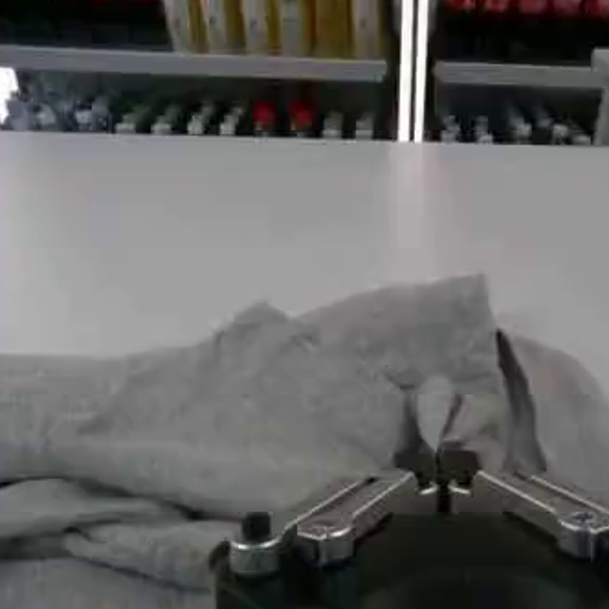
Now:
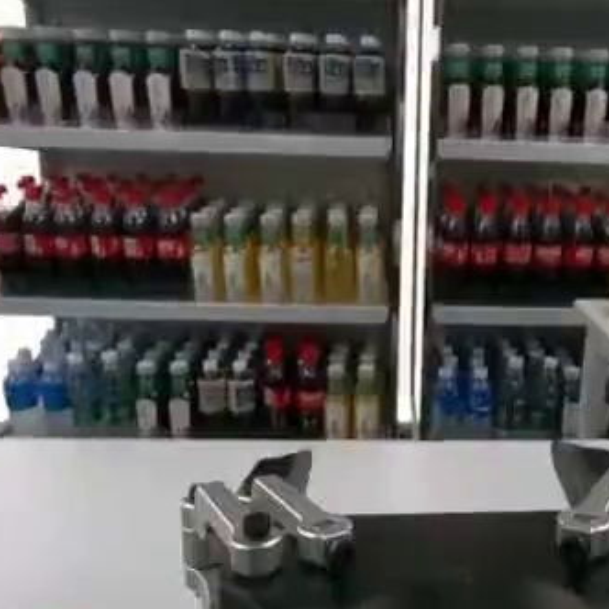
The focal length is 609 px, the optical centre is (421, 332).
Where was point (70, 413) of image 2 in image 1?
hidden
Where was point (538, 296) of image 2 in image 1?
[553, 52]
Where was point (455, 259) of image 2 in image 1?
[463, 4]
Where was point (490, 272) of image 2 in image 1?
[502, 21]
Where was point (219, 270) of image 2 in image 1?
[196, 13]
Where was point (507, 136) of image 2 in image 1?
out of view
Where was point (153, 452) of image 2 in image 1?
[135, 142]
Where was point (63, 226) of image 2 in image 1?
out of view
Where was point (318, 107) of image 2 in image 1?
out of view
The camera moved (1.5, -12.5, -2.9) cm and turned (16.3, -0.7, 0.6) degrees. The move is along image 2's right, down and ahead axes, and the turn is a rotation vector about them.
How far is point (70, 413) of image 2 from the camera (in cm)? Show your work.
Match in image 1: hidden, so can't triangulate
Depth: about 139.0 cm
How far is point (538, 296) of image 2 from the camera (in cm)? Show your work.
Match in image 1: (553, 52)
Lens distortion: small
With the camera's turn undone = (553, 52) rotated by (-16.3, 0.7, -0.6) degrees = (548, 240)
Parallax in y = 240 - 296 = -56 px
Pixels from centre = 240 - 332 = -92 px
Depth = (focal length * move down - pixels from centre * move ahead) / parallax = (609 * (-12.5) - (-92) * (-2.9)) / (-56) = (-7612.5 - 266.8) / (-56) = -7879.3 / (-56) = 140.7 cm
